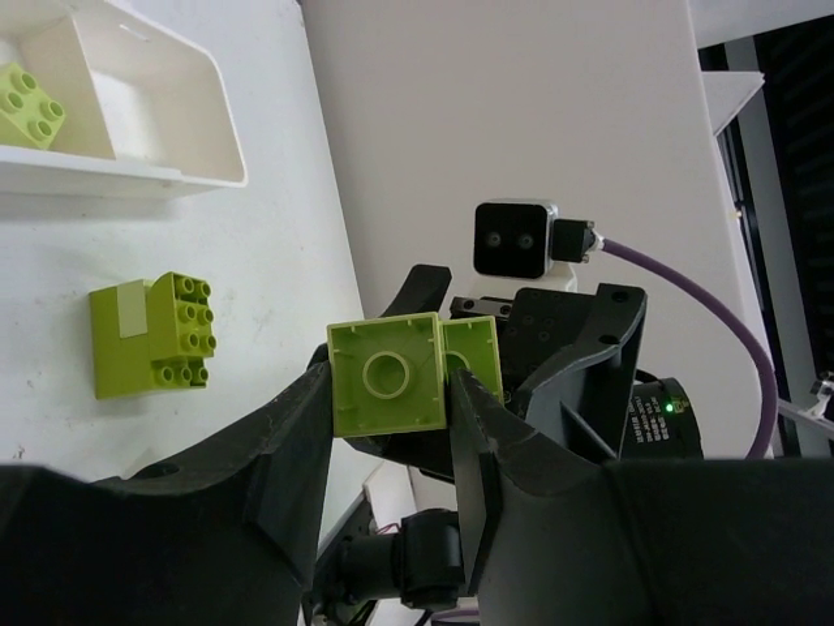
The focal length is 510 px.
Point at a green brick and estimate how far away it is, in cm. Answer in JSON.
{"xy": [386, 361], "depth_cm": 14.5}
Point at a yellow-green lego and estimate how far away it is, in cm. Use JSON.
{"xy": [151, 326], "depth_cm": 27.9}
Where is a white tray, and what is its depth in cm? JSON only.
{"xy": [149, 127], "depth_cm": 36.7}
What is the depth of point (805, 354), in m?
3.355
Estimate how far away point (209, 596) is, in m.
0.061
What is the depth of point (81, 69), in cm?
26.8
